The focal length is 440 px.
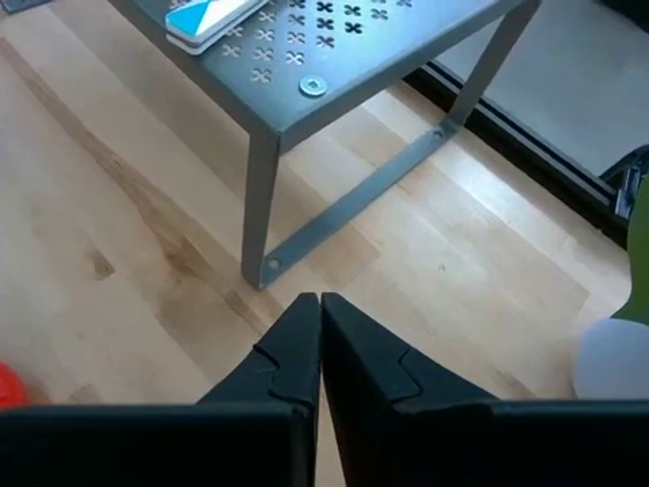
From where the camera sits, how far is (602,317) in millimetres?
297

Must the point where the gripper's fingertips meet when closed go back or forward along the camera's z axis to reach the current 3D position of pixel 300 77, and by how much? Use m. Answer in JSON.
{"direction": "forward", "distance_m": 0.044}

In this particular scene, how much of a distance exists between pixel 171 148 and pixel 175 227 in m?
0.064

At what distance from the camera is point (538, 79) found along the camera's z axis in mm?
1848

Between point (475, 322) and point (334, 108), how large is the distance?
176 millimetres

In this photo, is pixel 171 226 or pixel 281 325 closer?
pixel 281 325

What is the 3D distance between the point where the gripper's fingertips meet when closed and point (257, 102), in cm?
7.8

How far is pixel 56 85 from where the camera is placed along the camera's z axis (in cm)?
30.1

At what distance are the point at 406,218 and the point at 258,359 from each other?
24.6 cm

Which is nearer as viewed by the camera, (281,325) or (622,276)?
(281,325)

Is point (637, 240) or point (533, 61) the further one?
point (533, 61)

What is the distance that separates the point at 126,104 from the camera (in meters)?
0.305

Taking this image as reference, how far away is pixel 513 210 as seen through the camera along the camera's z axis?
0.327 meters

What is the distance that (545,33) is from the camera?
2.024 m

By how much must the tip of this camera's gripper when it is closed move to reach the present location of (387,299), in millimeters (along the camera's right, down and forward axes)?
(37, 16, 163)

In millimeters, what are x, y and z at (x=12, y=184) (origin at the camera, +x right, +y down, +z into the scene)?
(-195, -37, 257)

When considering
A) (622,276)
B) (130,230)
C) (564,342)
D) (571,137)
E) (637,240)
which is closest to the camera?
(637,240)

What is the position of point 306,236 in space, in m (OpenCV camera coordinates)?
(-0.012, -0.005, 0.281)

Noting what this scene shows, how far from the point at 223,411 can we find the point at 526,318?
287 mm

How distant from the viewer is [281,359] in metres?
0.071

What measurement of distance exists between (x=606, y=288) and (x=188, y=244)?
27.6 cm

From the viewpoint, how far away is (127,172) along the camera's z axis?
0.279 meters

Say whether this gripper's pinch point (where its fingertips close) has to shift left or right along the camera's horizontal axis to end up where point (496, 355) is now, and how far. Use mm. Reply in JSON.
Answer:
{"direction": "right", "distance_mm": 100}

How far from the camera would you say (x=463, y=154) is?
13.58 inches

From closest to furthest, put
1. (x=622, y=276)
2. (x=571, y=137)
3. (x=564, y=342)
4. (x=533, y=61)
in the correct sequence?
1. (x=564, y=342)
2. (x=622, y=276)
3. (x=571, y=137)
4. (x=533, y=61)

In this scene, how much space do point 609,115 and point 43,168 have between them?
2.063 meters

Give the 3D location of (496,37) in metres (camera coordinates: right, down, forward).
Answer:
(0.111, -0.134, 0.293)
